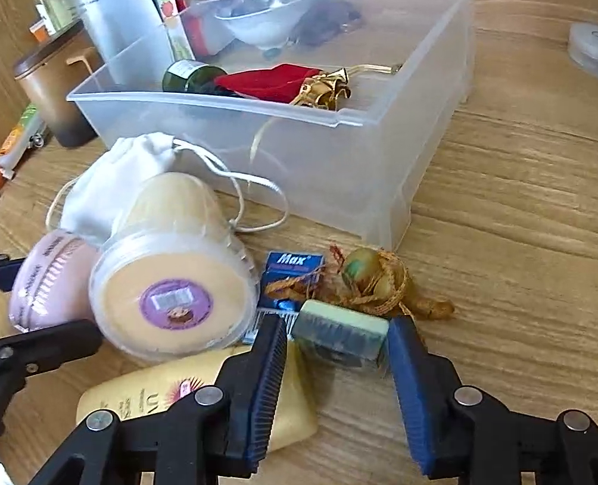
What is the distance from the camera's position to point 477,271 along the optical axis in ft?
0.494

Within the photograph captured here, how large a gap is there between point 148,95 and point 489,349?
0.201m

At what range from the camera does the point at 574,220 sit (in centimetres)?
14.9

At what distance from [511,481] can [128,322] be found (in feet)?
0.447

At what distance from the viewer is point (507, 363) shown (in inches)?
4.85

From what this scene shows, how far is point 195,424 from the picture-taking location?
0.067m

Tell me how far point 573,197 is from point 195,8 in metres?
0.349

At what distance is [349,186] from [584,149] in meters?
0.163

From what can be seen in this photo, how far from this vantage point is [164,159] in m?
0.182

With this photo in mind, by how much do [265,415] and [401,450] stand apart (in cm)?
7.0

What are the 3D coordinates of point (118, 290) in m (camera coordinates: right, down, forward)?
(-0.066, 0.017, 0.121)

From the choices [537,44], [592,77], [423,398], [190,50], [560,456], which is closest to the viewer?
[560,456]

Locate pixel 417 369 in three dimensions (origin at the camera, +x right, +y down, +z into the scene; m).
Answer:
(0.029, 0.032, 0.084)

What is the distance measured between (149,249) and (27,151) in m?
0.433

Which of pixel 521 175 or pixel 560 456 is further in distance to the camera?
pixel 521 175

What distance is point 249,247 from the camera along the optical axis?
19.3 cm

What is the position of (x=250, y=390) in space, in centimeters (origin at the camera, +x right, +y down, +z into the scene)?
(-1.2, 3.4, 7.9)

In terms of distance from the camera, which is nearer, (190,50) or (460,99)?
(460,99)

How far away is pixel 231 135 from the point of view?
160 millimetres

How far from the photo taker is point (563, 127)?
188 mm

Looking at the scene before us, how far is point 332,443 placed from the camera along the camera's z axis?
0.125 m

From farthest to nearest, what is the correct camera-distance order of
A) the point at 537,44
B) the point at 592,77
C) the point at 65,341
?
the point at 537,44
the point at 592,77
the point at 65,341
